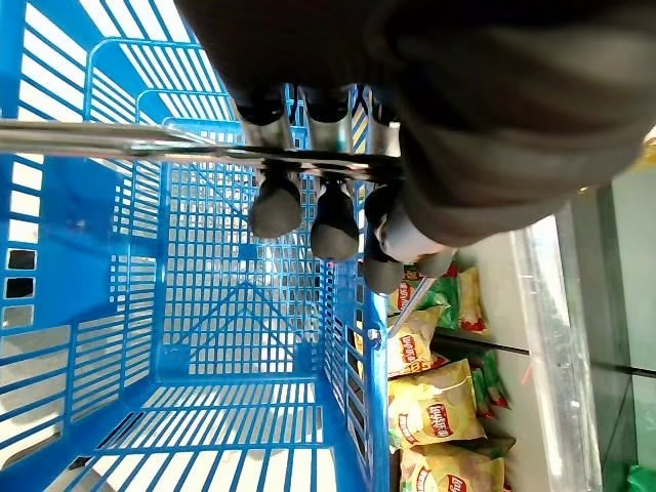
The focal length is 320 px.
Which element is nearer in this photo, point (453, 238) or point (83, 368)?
point (453, 238)

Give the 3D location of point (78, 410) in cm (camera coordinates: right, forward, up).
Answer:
(-22.0, 27.5, -12.5)

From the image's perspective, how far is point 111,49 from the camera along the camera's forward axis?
0.270m

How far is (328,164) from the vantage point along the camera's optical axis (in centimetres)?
11.5

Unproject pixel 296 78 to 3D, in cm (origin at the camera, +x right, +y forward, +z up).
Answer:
(-0.9, 7.3, 4.2)

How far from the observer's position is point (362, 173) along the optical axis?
0.121 meters

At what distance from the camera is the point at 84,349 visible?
0.276m

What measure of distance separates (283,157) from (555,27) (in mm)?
87

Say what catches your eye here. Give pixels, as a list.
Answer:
- handle (124, 139)

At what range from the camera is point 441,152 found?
58mm

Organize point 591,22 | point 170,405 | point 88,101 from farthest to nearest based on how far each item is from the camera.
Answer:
point 170,405, point 88,101, point 591,22

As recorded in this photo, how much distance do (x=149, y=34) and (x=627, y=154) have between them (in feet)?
1.141

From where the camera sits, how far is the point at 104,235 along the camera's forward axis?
0.958 feet

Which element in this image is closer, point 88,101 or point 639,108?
point 639,108

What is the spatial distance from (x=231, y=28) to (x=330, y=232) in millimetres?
73

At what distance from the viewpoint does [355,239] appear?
5.04 inches

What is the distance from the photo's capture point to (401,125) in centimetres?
6.9

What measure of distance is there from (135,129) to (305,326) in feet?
1.147
